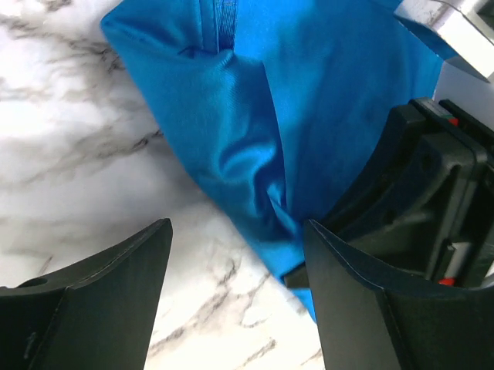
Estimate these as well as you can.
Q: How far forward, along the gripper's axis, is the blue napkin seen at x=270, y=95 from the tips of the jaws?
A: 2.1 inches in the pointing direction.
